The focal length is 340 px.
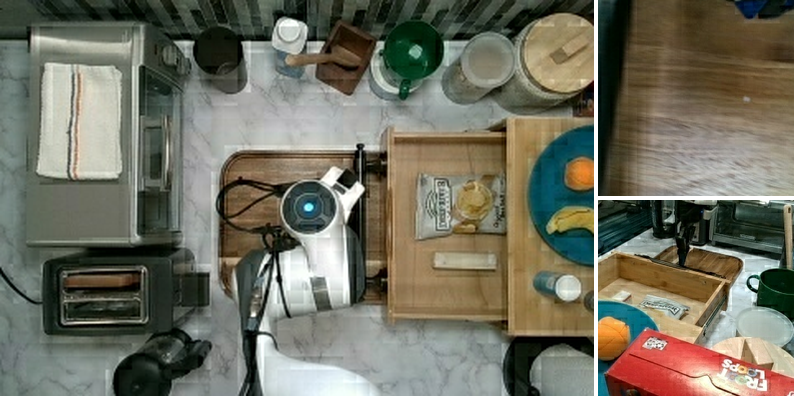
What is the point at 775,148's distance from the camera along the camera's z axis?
0.203m

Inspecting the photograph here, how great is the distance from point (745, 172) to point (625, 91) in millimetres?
89

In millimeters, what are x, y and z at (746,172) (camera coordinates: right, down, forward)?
(30, 44, 202)

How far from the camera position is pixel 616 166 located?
209 millimetres

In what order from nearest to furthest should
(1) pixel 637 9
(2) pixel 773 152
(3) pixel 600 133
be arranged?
(3) pixel 600 133, (2) pixel 773 152, (1) pixel 637 9

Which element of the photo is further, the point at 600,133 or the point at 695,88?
the point at 695,88

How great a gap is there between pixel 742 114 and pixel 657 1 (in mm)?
92

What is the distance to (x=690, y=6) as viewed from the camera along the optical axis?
22.3 cm

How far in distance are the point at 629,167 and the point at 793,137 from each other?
0.327ft

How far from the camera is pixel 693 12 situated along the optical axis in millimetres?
223

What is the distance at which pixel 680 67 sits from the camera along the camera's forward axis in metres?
0.217

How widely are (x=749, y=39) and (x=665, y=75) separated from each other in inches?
2.25

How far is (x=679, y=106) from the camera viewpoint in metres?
0.213

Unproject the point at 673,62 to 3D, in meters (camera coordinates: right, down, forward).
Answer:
(-0.015, -0.022, 0.218)

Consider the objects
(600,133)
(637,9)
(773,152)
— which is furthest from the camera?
(637,9)

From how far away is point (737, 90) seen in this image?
8.32 inches

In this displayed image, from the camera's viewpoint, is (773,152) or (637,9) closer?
(773,152)

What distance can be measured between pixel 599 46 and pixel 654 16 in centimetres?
8.3

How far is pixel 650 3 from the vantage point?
0.226 meters

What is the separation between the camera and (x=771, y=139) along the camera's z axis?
8.04 inches

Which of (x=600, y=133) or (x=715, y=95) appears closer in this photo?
(x=600, y=133)

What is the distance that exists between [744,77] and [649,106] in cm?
6.2

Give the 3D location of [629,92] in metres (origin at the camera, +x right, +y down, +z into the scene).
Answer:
(-0.042, -0.003, 0.217)
